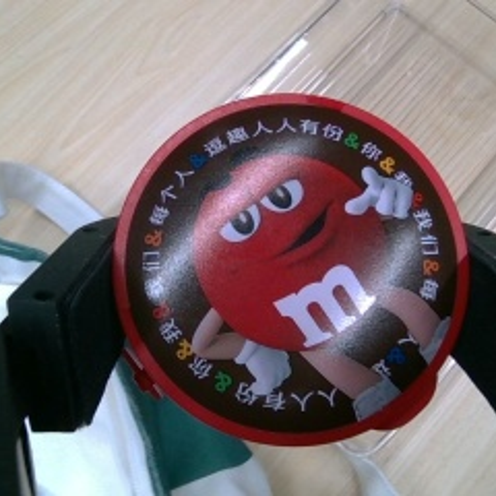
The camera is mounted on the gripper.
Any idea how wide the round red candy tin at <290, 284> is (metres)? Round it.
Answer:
about 0.07 metres
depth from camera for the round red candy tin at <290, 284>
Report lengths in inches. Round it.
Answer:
about 3 inches
